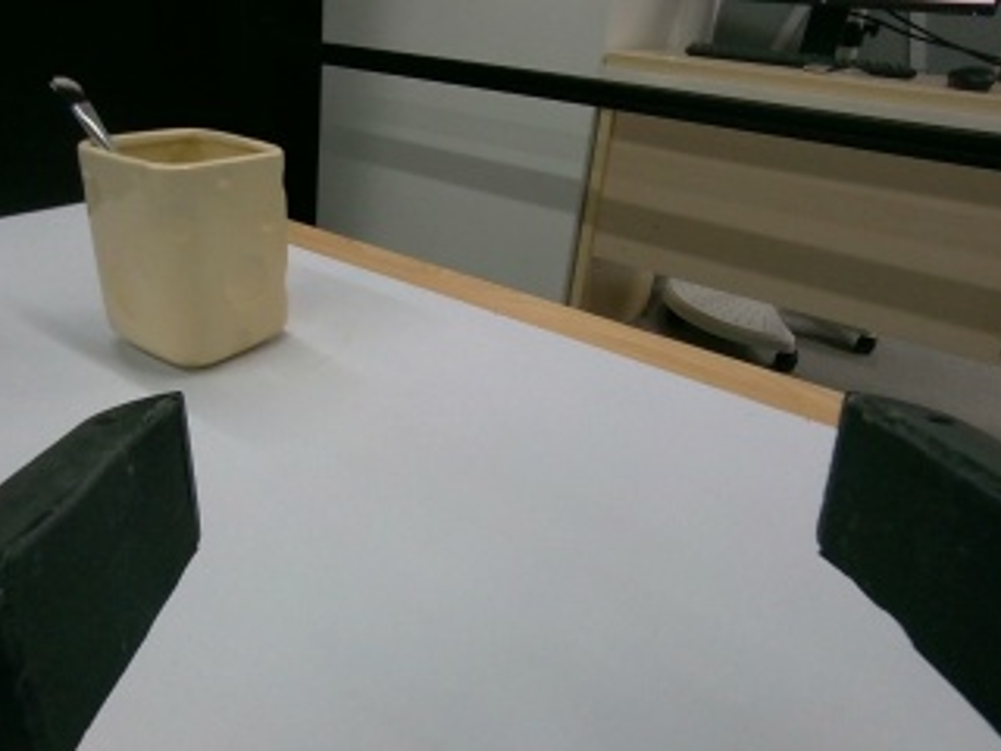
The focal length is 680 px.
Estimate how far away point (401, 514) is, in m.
0.276
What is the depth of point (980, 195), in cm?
109.2
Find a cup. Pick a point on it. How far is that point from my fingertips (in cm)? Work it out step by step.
Where the fingertips would meet: pixel (503, 414), depth ~ 11.2 cm
Cup: pixel (186, 242), depth ~ 32.4 cm
Forward = object depth - fingertip depth = 32.4 - 11.2 = 21.2 cm
Right of the fingertips ~ -13.5 cm
Down from the fingertips ~ -7.0 cm
Straight-line distance = sqrt(forward**2 + right**2 + down**2) = sqrt(21.2**2 + (-13.5)**2 + (-7.0)**2) = 26.1 cm
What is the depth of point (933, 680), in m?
0.222
